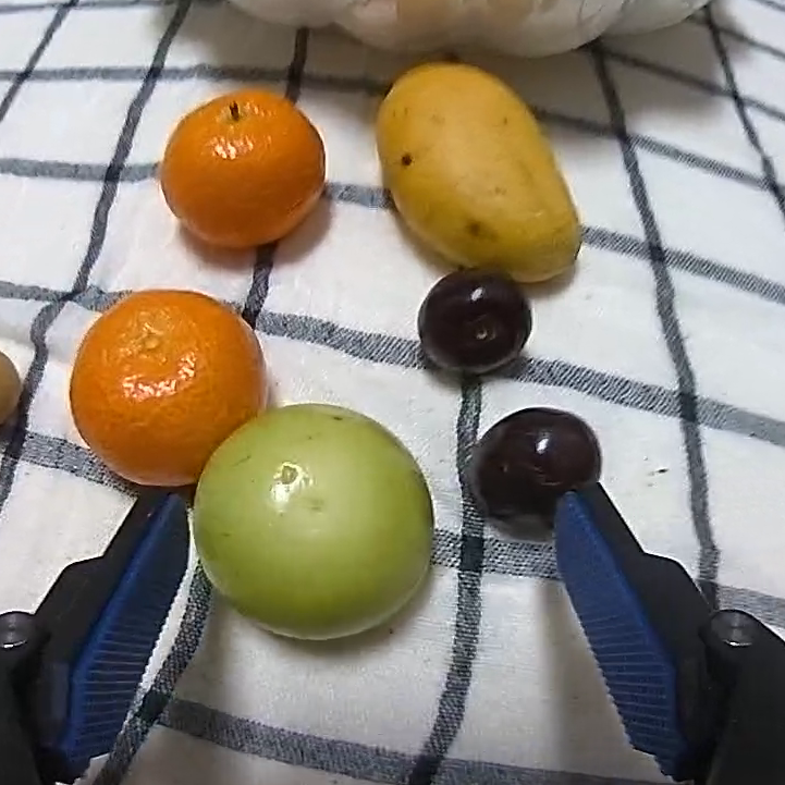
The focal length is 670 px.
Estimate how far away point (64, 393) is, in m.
0.164
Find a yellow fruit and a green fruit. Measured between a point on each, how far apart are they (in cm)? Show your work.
Yellow fruit: pixel (471, 174), depth ≈ 17.0 cm
Green fruit: pixel (315, 508), depth ≈ 11.0 cm
Offset in the image plane ≈ 7.8 cm
Depth offset = 17.0 − 11.0 = 6.0 cm
Distance = √(offset in the image plane² + depth offset²) = √(7.8² + 6.0²) = 9.8 cm
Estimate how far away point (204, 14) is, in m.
0.260
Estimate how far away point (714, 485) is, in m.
0.152
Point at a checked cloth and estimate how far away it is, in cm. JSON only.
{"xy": [774, 336], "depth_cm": 17.5}
